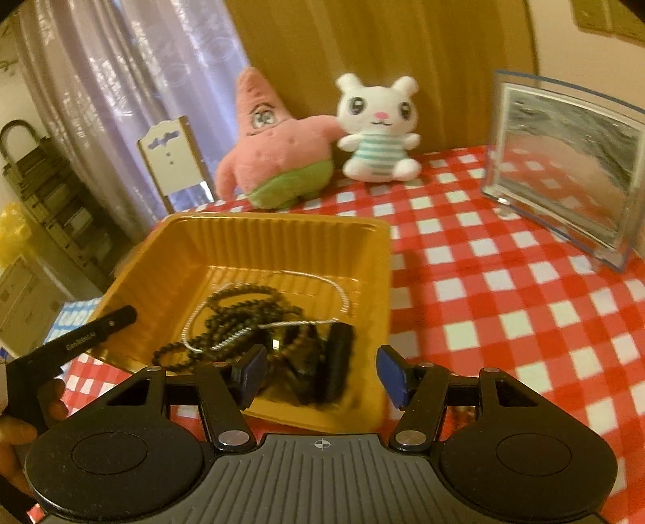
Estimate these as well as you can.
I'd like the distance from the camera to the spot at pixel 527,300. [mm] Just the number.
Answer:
236
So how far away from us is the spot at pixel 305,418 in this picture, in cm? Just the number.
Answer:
16.7
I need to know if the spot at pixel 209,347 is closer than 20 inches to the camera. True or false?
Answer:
true
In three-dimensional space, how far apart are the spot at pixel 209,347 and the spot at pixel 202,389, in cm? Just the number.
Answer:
18.4
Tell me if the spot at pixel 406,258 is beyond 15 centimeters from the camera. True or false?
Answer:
true
